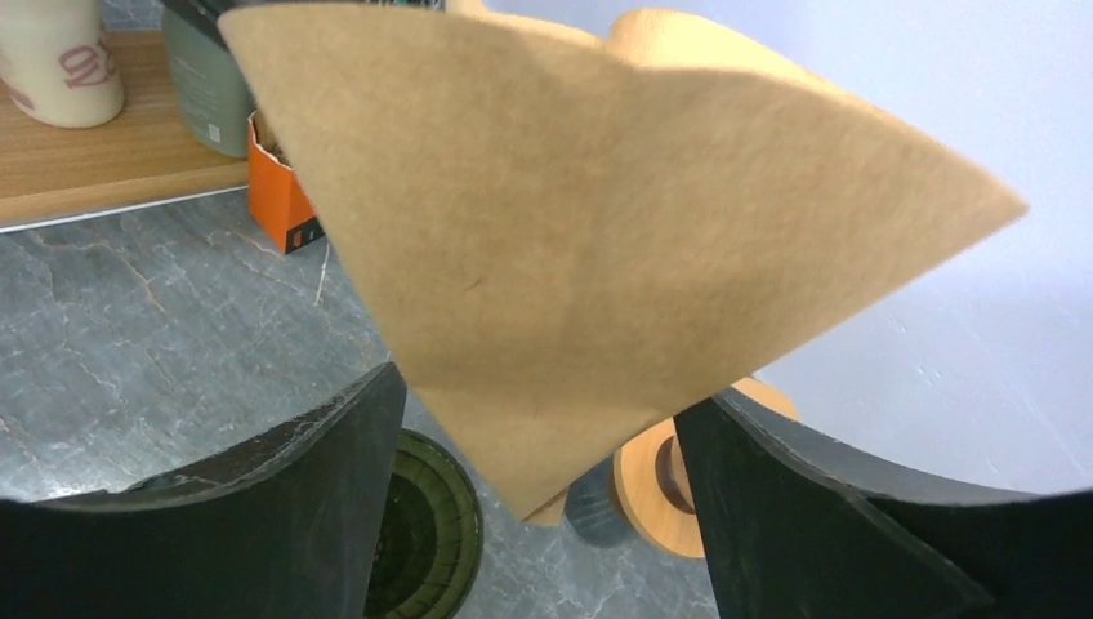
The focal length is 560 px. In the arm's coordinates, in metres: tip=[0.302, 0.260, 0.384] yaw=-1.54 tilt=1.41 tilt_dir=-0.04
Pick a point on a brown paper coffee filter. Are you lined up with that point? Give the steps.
Brown paper coffee filter: pixel (616, 209)
Spot straight below the gripper: (348, 538)
Offset right in the picture ≈ -0.022 m (measured in the arm's xy plane; from this camera angle, the point appears right of the landing spot)
Offset up in the picture ≈ -0.008 m (measured in the arm's xy plane; from this camera angle, the point appears above the landing spot)
Picture right, in the arm's axes = (cos(yaw), sin(yaw)) = (cos(-1.54), sin(-1.54)) = (0.031, -1.000)
Picture up, in the arm's axes = (-sin(yaw), cos(yaw)) = (1.000, 0.031)
Move = offset right × picture right + offset up × picture up = -0.022 × (0.031, -1.000) + (-0.008) × (1.000, 0.031) = (-0.009, 0.022) m
Target = tip + move = (0.302, 0.260) + (-0.009, 0.022) = (0.293, 0.282) m
Length of the move = √((-0.009)² + 0.022²) = 0.024 m
Lined up (within 0.02 m)? 0.024 ≥ 0.02, so no
